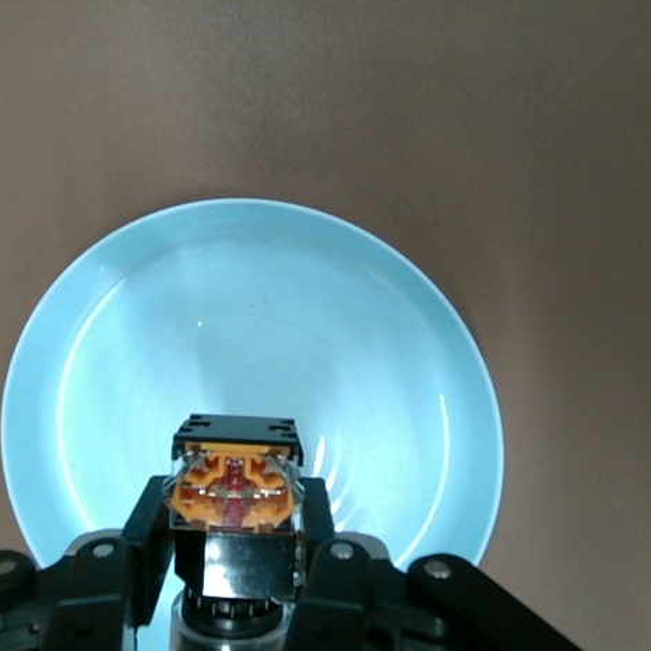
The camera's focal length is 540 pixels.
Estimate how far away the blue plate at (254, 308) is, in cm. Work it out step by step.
Actual span ≈ 17.7 cm
Edge pixels: (6, 383), (489, 381)
Span in pixels = √((489 − 6)² + (383 − 381)²) = 483 px
Distance from the camera = focal length × actual span ÷ span in pixels = 540 × 17.7 ÷ 483 = 19.8 cm
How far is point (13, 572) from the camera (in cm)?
10.9
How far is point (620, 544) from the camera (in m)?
0.20
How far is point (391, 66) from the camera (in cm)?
19.5
